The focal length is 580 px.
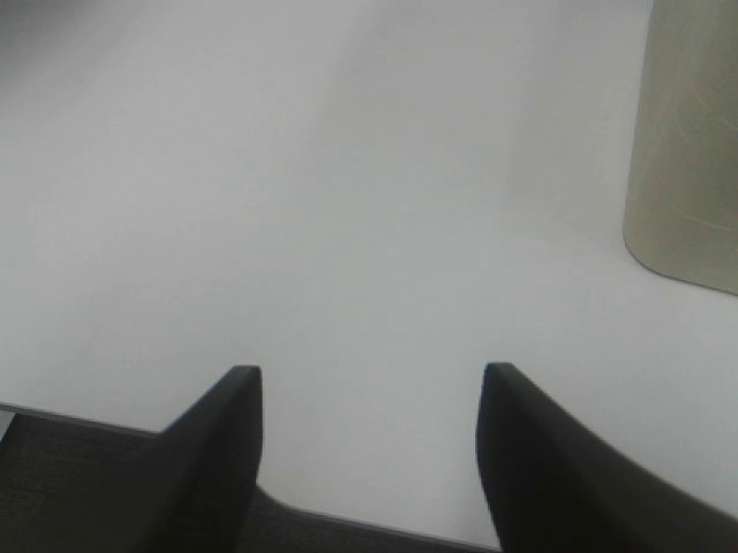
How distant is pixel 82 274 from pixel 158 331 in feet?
0.235

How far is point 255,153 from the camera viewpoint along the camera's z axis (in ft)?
1.457

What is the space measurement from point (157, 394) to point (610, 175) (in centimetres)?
34.8

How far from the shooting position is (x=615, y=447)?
32.6 centimetres

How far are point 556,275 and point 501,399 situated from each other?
11.84 inches

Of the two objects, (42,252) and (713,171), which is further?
(42,252)

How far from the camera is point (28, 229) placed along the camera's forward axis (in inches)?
15.98

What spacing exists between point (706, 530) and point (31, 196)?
0.460m

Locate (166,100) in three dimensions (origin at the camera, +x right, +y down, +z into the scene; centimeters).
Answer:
(-16.6, -12.7, 47.5)

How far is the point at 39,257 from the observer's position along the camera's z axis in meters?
0.394

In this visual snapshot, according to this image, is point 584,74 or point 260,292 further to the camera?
point 584,74

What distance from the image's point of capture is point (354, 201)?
0.420 meters

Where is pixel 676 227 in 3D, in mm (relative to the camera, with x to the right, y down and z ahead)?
(181, -17, 343)

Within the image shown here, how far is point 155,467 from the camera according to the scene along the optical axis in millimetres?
79

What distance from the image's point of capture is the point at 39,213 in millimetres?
413

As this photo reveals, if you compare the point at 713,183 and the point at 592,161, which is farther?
the point at 592,161

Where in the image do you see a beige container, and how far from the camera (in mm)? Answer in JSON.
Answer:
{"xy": [685, 138], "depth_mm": 301}

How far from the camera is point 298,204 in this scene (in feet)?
1.373
